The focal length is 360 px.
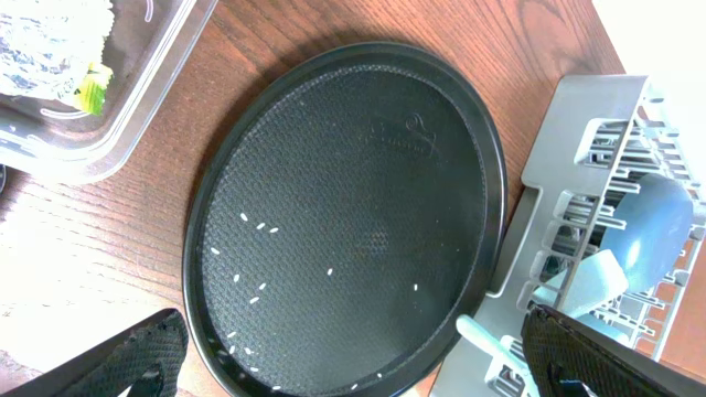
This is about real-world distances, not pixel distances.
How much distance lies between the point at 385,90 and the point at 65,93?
0.23 metres

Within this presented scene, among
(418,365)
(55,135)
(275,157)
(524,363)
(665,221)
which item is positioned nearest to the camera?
(55,135)

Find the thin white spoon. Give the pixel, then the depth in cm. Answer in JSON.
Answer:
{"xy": [482, 335], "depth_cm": 40.5}

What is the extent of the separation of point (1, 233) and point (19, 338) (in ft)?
0.22

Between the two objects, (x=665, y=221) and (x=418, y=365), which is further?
(x=665, y=221)

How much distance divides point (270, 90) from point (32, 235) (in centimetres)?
17.1

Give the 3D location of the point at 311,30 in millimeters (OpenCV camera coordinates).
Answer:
(-34, -133, 280)

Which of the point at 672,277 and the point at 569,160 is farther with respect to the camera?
the point at 672,277

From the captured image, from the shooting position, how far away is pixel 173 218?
251 millimetres

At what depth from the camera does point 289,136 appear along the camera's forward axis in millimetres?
281

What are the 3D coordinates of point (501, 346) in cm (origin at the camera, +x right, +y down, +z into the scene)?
(16.3, 16.5, 39.8)

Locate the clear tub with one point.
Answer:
(132, 99)

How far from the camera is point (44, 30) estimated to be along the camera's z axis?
0.18 m

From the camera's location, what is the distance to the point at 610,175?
398mm

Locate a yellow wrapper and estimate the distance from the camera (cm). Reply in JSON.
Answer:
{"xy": [94, 90], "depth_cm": 18.4}

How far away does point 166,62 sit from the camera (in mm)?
151

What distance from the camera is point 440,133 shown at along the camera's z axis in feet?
1.22

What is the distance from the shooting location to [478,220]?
0.44m

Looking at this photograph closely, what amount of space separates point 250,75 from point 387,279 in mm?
233

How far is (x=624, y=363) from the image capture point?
6.2 cm
